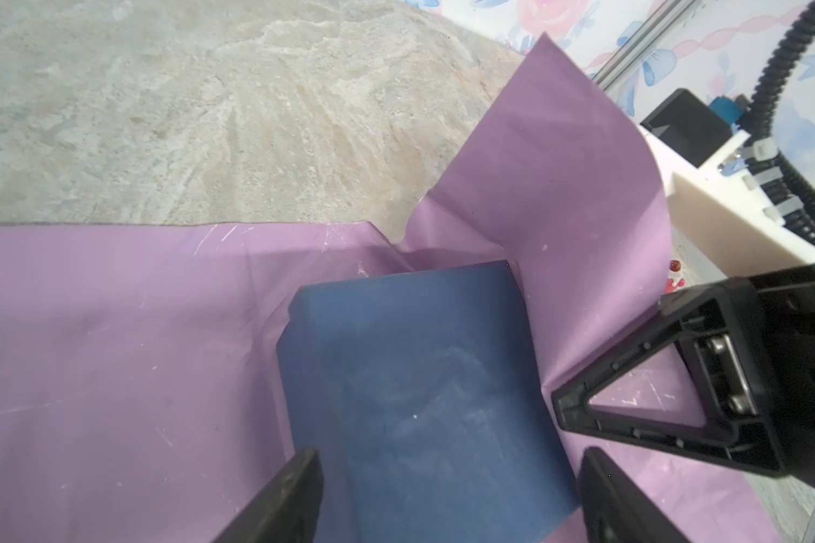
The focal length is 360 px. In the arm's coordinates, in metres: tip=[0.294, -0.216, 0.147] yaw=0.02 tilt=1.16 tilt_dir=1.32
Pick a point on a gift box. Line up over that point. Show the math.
Gift box: at (426, 391)
Where the gripper would land: (374, 480)
Error right in the picture: about 0.020 m
Error up in the picture: about 0.033 m
Picture right, in the arm's axes = (cos(yaw), sin(yaw)) = (cos(0.02), sin(0.02)) = (1.000, 0.020)
Picture up, in the arm's axes = (-sin(yaw), cos(yaw)) = (-0.020, 1.000)
Move = error right * picture right + error up * picture up = 0.020 * (1.000, 0.020) + 0.033 * (-0.020, 1.000) = (0.019, 0.033) m
Goal = tip + move = (0.294, -0.216) + (0.019, 0.033) = (0.313, -0.183) m
Distance to move = sqrt(0.019^2 + 0.033^2) = 0.038 m
Already lined up (within 0.02 m)? 0.038 >= 0.02, so no
